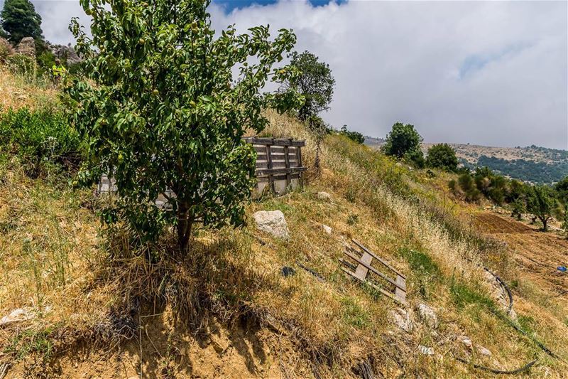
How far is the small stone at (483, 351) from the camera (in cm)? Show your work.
Edges: (476, 347), (491, 354)
Actual size ~ 23.8 cm
Size in the image = sqrt((491 - 476)**2 + (354 - 347)**2) = 17 px
Focal length ~ 310 px
Distance = focal length * actual size / size in the image = 310 * 23.8 / 17 = 434.0 cm
